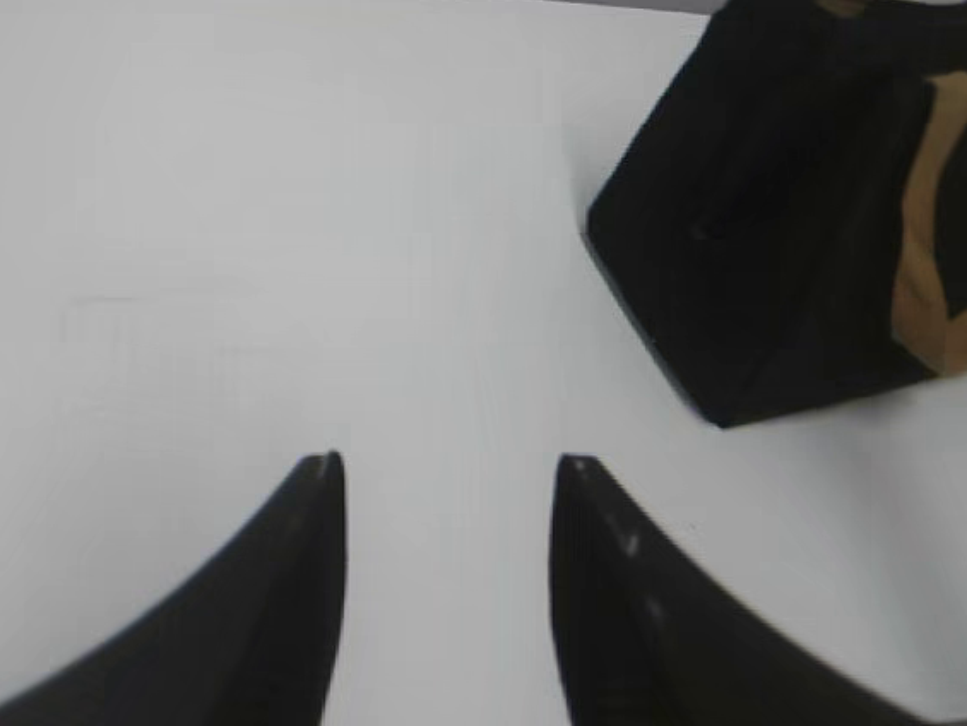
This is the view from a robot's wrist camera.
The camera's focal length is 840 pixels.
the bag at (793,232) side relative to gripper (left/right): right
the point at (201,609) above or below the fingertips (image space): below
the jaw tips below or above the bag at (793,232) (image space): below
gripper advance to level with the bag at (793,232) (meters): 0.22
